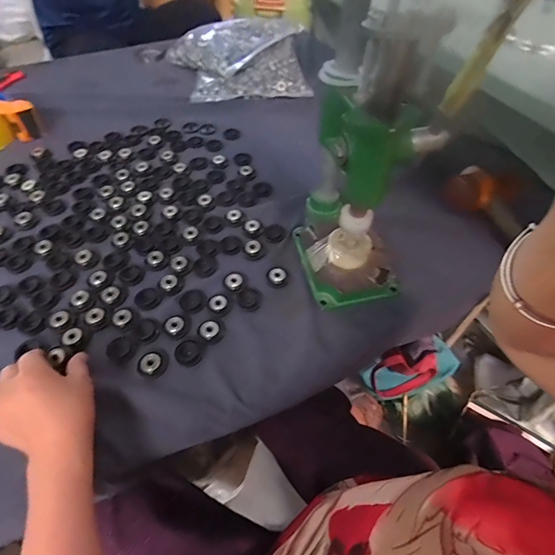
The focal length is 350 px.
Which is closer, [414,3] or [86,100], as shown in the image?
[414,3]

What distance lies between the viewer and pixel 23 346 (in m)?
0.417

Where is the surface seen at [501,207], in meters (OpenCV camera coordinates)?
(0.339, -0.106, 0.533)

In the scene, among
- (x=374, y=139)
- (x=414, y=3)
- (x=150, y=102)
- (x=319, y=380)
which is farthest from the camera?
(x=150, y=102)

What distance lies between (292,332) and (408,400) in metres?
0.486

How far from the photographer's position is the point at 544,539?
0.200 meters

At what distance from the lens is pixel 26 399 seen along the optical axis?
0.329 meters

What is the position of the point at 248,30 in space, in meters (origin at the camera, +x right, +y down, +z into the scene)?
(-0.068, -0.575, 0.819)

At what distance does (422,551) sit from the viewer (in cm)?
22.7

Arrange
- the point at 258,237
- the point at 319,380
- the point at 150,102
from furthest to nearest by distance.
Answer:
1. the point at 150,102
2. the point at 258,237
3. the point at 319,380

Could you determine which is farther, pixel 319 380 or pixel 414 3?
pixel 414 3

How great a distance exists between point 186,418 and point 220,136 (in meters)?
0.528

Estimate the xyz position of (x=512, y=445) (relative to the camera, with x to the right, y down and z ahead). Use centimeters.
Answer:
(47.6, 34.0, 71.3)

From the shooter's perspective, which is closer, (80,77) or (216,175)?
(216,175)

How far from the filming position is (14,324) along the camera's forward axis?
0.438m

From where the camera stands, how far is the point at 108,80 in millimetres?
869

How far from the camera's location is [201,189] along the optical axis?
592mm

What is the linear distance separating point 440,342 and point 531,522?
62.5 centimetres

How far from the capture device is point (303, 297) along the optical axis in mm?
471

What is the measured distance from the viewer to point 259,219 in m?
0.555

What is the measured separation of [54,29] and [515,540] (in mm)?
1563

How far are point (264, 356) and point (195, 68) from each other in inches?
28.22

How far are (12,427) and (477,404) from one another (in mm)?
846
